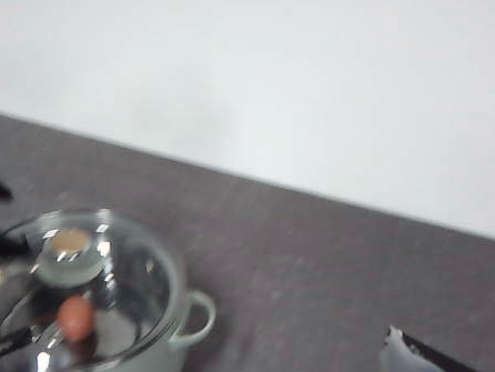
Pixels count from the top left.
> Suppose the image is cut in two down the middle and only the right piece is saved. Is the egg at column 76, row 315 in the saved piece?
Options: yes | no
no
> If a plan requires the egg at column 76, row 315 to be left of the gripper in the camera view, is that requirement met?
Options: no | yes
yes
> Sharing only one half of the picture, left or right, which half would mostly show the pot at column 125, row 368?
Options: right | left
left
